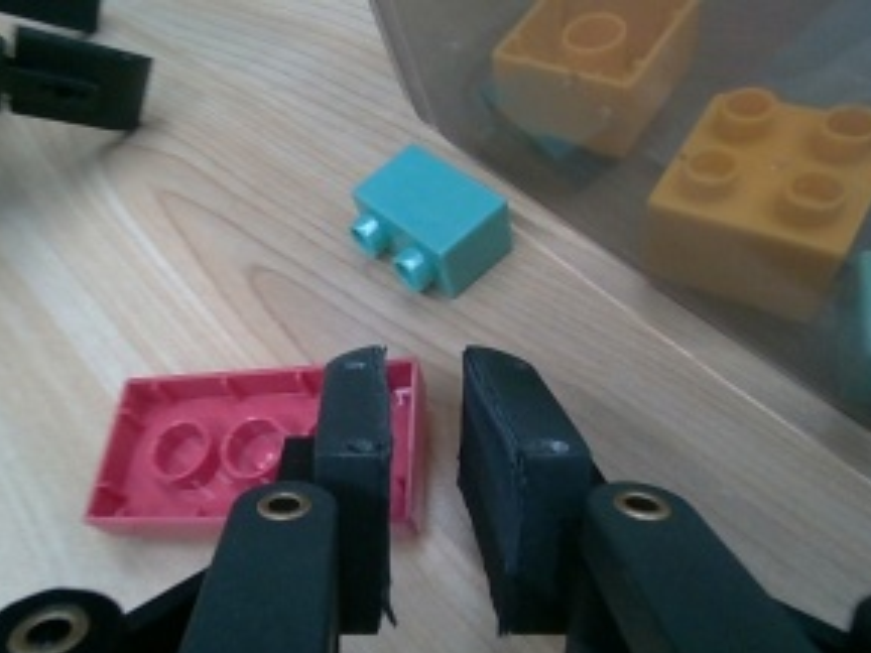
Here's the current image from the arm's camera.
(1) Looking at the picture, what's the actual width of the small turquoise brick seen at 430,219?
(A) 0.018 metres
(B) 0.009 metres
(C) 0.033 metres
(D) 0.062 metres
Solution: C
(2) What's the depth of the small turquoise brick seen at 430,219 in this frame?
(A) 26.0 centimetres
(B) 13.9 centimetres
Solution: B
